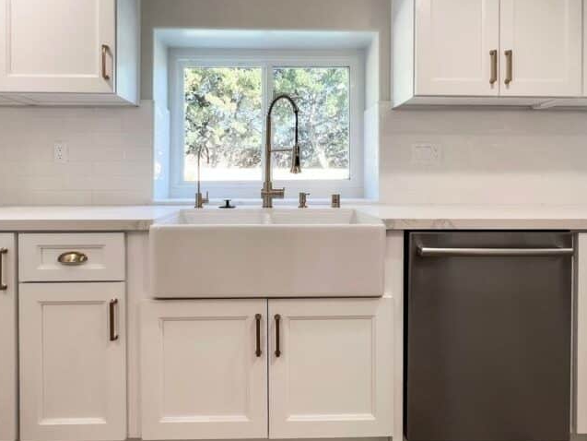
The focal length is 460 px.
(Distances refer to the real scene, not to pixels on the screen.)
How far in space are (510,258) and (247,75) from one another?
1.60 m

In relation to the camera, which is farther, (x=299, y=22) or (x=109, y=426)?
(x=299, y=22)

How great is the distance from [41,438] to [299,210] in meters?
1.25

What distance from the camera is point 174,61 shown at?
2.45 m

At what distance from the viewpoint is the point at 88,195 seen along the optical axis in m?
2.16

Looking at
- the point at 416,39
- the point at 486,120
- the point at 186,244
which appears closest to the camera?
the point at 186,244

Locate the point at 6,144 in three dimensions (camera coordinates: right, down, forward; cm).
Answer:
(-134, -36, 211)

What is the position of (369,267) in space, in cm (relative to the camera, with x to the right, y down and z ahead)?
(25, 15, 156)

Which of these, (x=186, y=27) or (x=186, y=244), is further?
(x=186, y=27)

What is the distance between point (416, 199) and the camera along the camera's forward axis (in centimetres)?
226

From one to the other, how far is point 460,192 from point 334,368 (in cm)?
113

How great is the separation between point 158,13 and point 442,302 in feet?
5.91

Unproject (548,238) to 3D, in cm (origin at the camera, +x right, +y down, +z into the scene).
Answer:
(88, 6, 162)

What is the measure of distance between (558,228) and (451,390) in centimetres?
67

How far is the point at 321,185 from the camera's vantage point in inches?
97.9

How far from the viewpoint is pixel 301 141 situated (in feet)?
8.23

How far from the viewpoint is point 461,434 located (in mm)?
1668

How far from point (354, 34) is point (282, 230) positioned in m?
1.24

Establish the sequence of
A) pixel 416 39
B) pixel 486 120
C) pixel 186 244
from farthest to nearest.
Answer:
pixel 486 120 > pixel 416 39 > pixel 186 244

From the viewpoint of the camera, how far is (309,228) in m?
1.52

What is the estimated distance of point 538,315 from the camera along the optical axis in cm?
164

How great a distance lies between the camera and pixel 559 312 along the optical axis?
65.0 inches

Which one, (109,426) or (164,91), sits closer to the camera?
(109,426)
